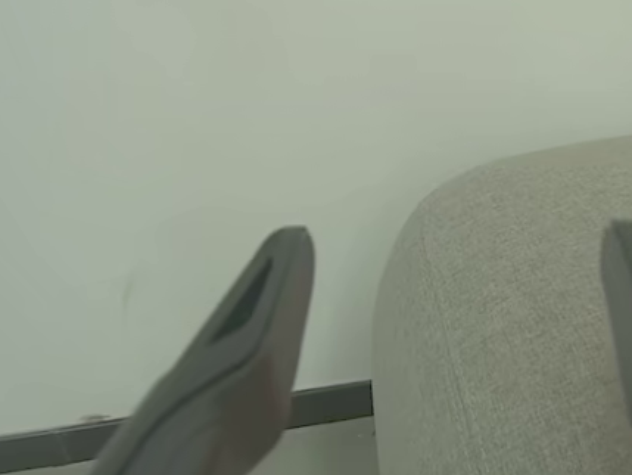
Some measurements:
Please give distance of pixel [542, 356] from pixel [422, 192]. [cm] Number only.

30.0

Which one's further back, pixel [355, 438] or pixel [497, 151]?

pixel [355, 438]

Now find how far pixel [355, 438] is from pixel [345, 469]. [cm] Number only.

3.4

Measure pixel [12, 137] to pixel [497, 151], straight line. [cm] Number only.

35.0

